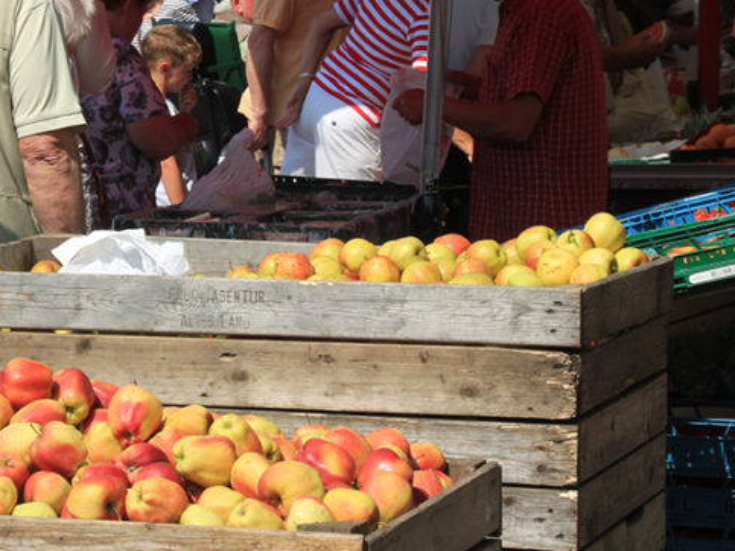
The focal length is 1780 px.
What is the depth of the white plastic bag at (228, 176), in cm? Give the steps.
Opposite edges: (180, 207), (267, 170)
Physical span ≈ 30.2 cm
Span in the image = √((267 - 180)² + (207 - 170)²) = 95 px
Depth = focal length · physical span / span in the image = 1780 · 30.2 / 95 = 565.9 cm
